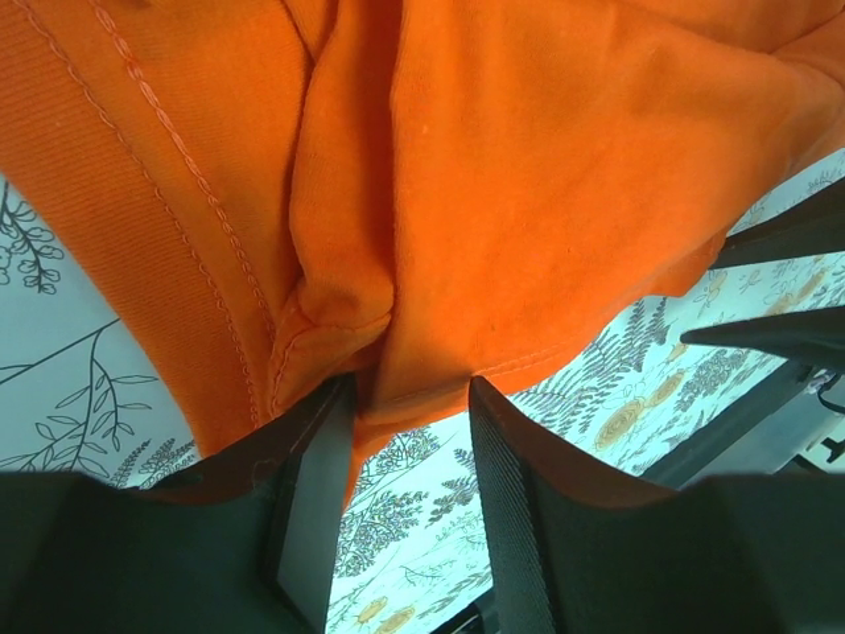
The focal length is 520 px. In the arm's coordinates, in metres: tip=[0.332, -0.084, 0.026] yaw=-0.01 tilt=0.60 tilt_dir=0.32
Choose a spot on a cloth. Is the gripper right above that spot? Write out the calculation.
Cloth: pixel (304, 192)
Where the gripper would land: (407, 384)
Gap right in the image ≈ -0.022 m
Gap up in the image ≈ 0.064 m
Image right, in the arm's axes = (cos(yaw), sin(yaw)) = (cos(-0.01), sin(-0.01)) = (1.000, -0.010)
Image up, in the arm's axes = (-sin(yaw), cos(yaw)) = (0.010, 1.000)
Move = gap right * image right + gap up * image up = -0.022 * (1.000, -0.010) + 0.064 * (0.010, 1.000) = (-0.021, 0.064) m
New position = tip + move = (0.332, -0.084) + (-0.021, 0.064) = (0.311, -0.020) m
Length of the move = sqrt((-0.021)^2 + 0.064^2) = 0.067 m
Lined up (within 0.02 m)? 0.067 >= 0.02, so no
